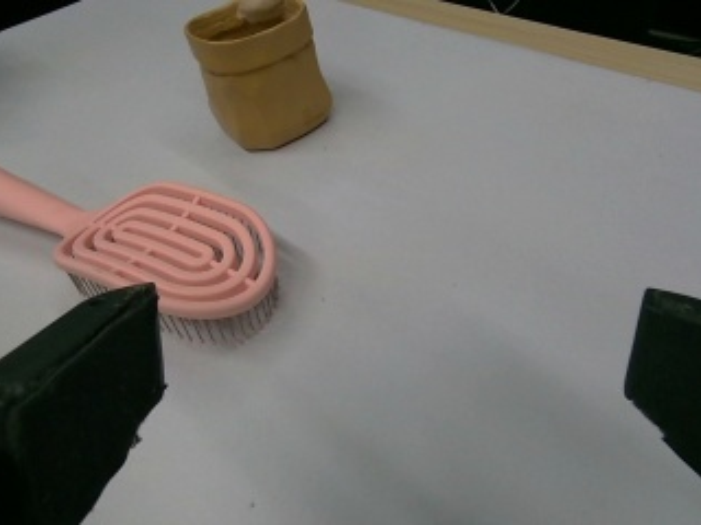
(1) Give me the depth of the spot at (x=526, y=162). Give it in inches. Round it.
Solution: around 11 inches
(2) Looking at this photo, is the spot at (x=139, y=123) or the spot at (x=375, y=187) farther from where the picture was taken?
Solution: the spot at (x=139, y=123)
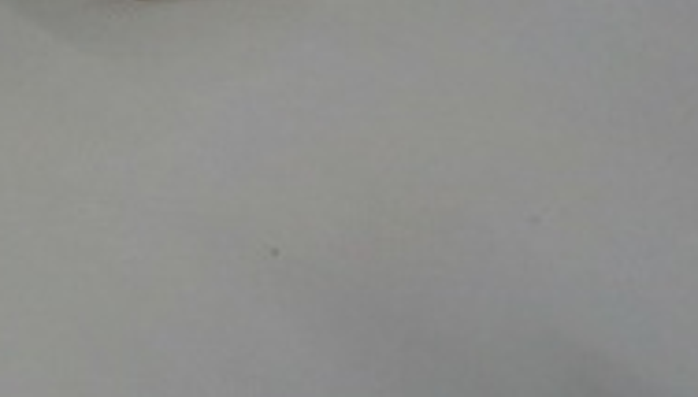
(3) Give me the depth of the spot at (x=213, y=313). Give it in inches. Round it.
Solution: around 8 inches
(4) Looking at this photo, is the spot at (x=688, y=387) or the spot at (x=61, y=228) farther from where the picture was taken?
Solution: the spot at (x=61, y=228)
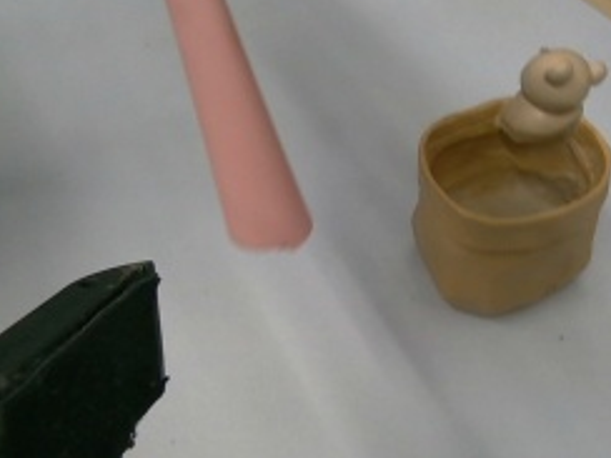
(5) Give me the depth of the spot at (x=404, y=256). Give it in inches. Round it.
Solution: around 11 inches
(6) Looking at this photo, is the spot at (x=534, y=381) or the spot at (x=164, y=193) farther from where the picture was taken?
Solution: the spot at (x=164, y=193)
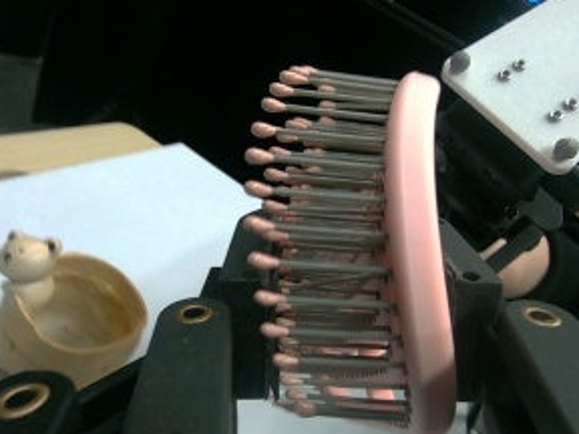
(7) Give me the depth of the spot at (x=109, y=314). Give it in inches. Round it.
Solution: around 11 inches
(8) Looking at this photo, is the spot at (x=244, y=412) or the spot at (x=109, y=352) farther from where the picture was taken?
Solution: the spot at (x=244, y=412)
